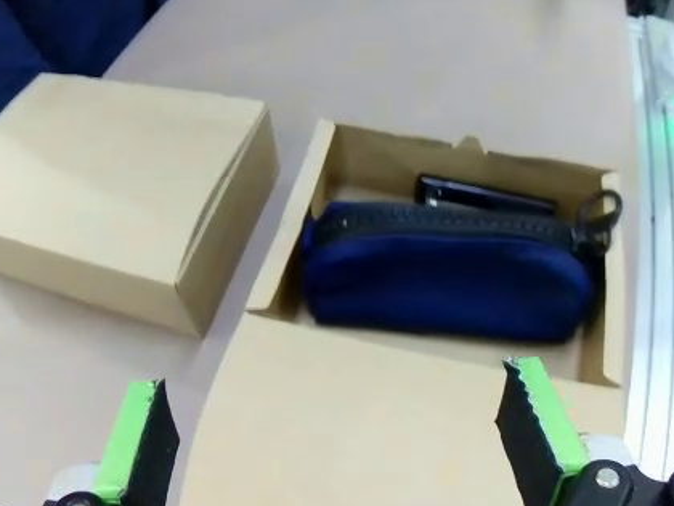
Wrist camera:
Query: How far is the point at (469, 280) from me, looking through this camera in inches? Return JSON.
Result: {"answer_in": 16}
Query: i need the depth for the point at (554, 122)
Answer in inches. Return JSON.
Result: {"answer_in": 22}
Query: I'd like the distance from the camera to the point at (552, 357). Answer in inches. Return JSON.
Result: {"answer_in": 17}
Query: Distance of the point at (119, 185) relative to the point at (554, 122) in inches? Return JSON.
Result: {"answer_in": 17}
